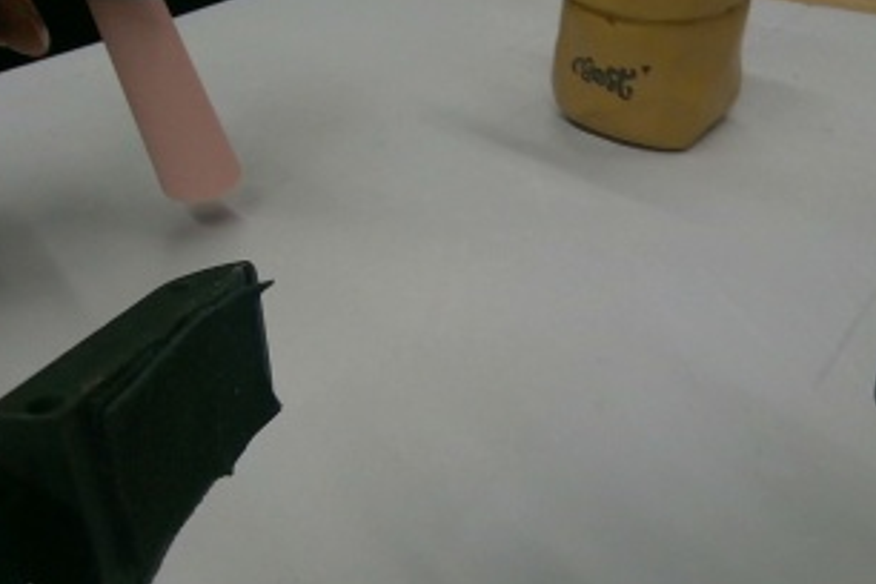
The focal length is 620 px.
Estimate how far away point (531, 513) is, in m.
0.154
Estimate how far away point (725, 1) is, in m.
0.234
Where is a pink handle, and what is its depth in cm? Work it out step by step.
Pixel: (161, 95)
Edge pixels: (129, 108), (198, 80)
Size in the image = sqrt((198 - 129)^2 + (108 - 80)^2) = 74 px
Real size: about 2.6 cm
Depth = focal length * real size / size in the image = 620 * 2.6 / 74 = 21.8 cm
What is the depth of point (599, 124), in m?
0.279
